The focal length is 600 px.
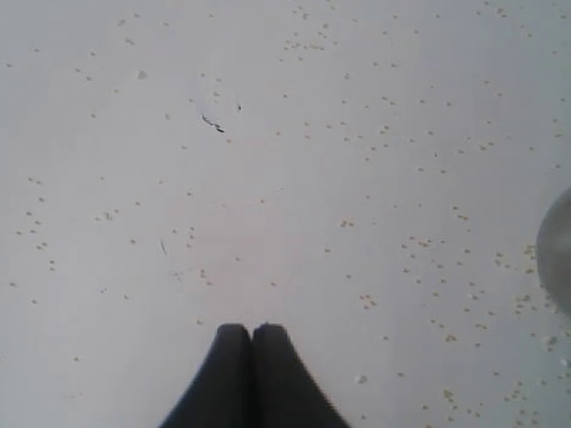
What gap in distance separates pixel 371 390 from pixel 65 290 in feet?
0.503

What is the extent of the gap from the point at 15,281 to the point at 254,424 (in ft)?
0.773

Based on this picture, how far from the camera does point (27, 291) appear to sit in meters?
0.289

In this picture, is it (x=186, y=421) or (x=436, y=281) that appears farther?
(x=436, y=281)

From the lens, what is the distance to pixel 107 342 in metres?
0.284

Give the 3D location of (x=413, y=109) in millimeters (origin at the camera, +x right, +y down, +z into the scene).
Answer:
(66, -55, 322)

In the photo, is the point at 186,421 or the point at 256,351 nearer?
the point at 186,421

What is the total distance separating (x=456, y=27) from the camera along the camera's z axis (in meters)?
0.336

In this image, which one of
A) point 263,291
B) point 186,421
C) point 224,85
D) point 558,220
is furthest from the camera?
point 224,85

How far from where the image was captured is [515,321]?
295 millimetres

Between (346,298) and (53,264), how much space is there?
0.145 metres

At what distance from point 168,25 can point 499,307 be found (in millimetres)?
225

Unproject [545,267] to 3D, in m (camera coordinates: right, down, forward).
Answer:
(0.116, 0.024, 0.281)

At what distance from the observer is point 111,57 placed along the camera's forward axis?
12.76 inches

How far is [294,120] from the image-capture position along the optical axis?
1.043 ft

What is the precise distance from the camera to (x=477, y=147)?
0.318m

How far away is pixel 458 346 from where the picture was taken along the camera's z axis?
0.291 meters

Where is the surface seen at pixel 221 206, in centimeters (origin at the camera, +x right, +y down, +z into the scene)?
(-3.2, -0.4, 30.4)

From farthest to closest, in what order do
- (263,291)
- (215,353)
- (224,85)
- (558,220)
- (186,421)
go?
(224,85)
(263,291)
(558,220)
(215,353)
(186,421)

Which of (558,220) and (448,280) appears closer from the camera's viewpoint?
(558,220)

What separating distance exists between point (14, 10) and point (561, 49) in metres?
0.298

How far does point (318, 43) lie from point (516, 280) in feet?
0.518

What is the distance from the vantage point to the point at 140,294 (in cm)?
29.1
